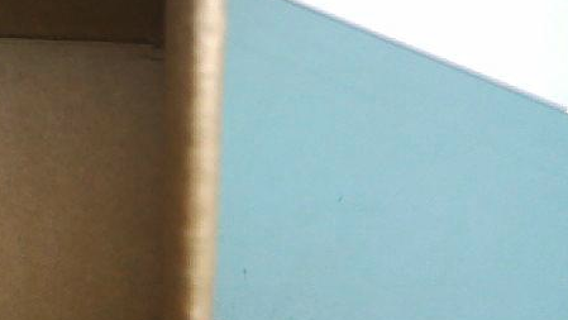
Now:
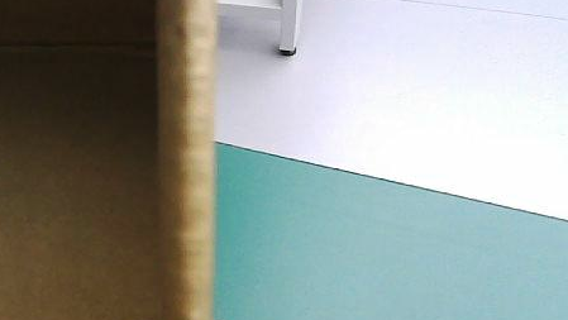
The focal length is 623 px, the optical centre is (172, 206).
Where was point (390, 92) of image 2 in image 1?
out of view
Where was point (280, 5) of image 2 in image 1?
out of view
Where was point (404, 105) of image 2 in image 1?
out of view
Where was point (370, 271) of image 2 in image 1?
[226, 112]
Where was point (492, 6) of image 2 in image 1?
out of view
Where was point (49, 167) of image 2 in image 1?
out of view
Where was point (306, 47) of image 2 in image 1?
out of view
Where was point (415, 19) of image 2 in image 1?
out of view
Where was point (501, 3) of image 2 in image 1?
out of view
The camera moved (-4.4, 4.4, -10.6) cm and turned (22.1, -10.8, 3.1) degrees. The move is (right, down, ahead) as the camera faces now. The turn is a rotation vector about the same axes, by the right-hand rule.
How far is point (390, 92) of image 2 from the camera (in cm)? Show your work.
Match in image 1: out of view, so can't triangulate
Depth by eye ≈ 214.2 cm
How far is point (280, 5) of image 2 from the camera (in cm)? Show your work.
Match in image 1: out of view, so can't triangulate
Depth by eye ≈ 248.6 cm
